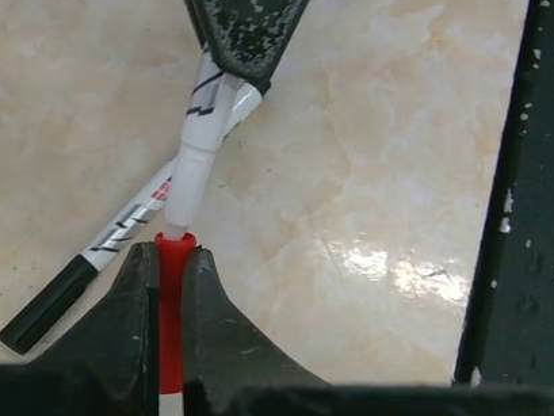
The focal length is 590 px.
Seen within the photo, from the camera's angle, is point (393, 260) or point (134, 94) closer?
point (393, 260)

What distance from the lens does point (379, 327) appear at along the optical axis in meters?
0.210

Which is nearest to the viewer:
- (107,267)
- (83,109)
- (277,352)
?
(277,352)

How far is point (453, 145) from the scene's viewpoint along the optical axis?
0.776 feet

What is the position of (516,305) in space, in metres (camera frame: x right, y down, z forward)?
(0.079, 0.033, 0.215)

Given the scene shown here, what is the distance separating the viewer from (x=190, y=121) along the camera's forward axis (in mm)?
134

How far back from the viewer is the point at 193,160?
13.7 cm

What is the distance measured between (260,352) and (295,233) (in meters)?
0.133

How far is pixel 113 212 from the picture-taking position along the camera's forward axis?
0.724 feet

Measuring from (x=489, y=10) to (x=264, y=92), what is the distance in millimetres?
103

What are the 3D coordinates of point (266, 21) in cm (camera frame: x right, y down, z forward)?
(-0.3, -3.9, 12.1)

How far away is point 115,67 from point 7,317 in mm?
114

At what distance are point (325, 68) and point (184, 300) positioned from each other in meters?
0.152

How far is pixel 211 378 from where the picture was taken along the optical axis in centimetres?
7.9

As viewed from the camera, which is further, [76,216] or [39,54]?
[39,54]

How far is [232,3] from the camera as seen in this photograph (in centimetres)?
11.7

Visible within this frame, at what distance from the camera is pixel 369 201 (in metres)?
0.227

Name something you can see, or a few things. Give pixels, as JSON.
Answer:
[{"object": "red cap", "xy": [169, 297]}]
